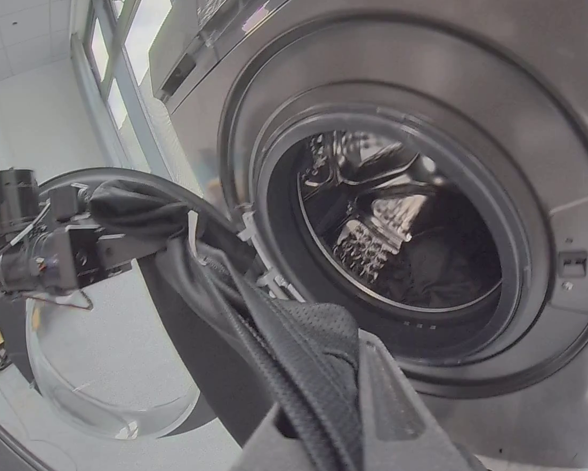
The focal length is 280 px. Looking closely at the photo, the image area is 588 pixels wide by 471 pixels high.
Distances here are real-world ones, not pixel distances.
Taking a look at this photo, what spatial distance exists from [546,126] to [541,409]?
32.2cm

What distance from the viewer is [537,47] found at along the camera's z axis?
0.288 ft

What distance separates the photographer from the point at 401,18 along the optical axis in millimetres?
129

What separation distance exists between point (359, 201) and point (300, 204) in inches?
9.87

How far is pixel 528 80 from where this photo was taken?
0.102 meters

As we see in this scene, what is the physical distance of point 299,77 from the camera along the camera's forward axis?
21.3cm

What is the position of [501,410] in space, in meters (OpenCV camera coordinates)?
(0.243, 0.234, 0.264)

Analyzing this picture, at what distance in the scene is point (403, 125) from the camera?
0.174 m

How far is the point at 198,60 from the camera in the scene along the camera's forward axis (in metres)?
0.279

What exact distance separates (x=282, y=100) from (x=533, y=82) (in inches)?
8.13

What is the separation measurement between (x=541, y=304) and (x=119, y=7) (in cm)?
278.5

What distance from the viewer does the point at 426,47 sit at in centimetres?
13.1

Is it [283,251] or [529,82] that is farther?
[283,251]

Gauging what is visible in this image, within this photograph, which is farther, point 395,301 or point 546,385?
point 395,301

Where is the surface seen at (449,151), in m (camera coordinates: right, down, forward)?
(0.104, -0.055, 0.163)

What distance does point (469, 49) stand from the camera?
0.375 ft

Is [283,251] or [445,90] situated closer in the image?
[445,90]

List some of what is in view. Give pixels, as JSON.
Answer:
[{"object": "drum", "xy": [404, 236]}]
